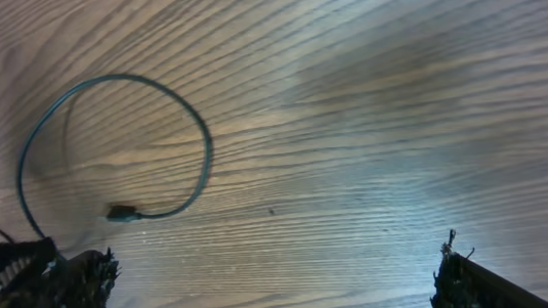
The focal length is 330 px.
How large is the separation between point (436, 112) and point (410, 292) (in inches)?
5.64

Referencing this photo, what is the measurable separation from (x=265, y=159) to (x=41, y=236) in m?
0.310

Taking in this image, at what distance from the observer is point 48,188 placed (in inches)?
13.99

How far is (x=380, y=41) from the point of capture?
0.655 ft

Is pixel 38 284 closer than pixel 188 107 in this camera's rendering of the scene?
Yes

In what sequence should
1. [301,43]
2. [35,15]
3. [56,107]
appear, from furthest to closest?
[56,107] > [35,15] > [301,43]

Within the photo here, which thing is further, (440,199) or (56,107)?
(56,107)

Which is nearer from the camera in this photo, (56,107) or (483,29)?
(483,29)

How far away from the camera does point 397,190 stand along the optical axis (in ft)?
0.755

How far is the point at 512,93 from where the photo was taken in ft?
0.612

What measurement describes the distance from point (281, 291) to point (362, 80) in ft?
0.652

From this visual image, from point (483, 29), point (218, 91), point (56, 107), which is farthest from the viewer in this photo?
point (56, 107)

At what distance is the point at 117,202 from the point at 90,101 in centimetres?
10.0

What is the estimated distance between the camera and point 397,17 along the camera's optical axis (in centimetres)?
19.2

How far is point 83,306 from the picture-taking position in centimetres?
8.3

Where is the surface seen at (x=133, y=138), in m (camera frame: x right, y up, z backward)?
(-0.123, 0.014, -0.292)

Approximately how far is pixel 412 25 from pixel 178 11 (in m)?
0.158

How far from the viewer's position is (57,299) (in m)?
0.073

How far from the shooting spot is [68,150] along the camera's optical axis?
32.4cm

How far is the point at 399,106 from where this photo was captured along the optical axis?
0.688ft

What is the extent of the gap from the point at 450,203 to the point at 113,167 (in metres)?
0.285

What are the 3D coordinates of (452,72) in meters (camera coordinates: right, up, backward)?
(0.105, 0.048, -0.193)

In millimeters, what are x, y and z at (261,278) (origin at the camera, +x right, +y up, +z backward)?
(-11, -113, -302)
